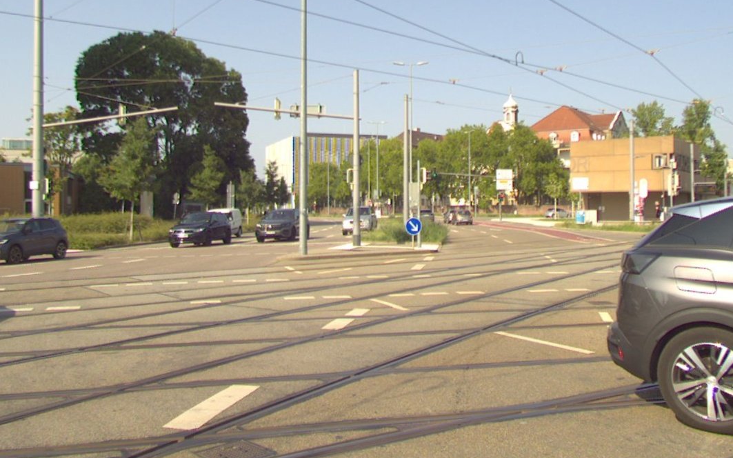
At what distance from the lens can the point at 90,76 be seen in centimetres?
7067

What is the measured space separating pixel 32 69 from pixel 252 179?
3204cm

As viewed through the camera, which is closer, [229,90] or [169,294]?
[169,294]

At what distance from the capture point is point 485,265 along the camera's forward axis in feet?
57.4

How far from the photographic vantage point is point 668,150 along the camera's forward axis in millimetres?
60191

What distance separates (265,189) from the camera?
237 feet

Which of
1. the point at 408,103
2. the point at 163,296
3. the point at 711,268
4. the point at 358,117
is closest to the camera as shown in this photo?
the point at 711,268

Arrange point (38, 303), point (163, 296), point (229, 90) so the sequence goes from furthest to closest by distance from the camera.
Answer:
point (229, 90) → point (163, 296) → point (38, 303)

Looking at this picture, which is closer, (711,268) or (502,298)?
(711,268)

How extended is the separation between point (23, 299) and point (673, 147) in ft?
194

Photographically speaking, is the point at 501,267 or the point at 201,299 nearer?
the point at 201,299

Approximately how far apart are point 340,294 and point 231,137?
191 ft

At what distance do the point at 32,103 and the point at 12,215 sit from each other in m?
26.2

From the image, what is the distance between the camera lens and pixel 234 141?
67.3m

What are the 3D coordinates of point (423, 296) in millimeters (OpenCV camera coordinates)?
(900, 1025, 10897)

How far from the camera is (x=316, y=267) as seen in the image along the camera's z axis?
706 inches

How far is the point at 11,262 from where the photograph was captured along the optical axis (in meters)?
23.4

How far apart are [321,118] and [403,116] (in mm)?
7112

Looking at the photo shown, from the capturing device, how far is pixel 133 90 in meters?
67.8

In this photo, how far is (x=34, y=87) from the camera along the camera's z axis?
96.0 ft

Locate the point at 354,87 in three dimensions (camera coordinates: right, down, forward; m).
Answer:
(-0.51, -5.78, 28.79)

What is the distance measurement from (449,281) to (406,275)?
1821 millimetres

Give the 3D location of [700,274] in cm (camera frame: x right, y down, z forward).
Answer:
(219, 29, 458)
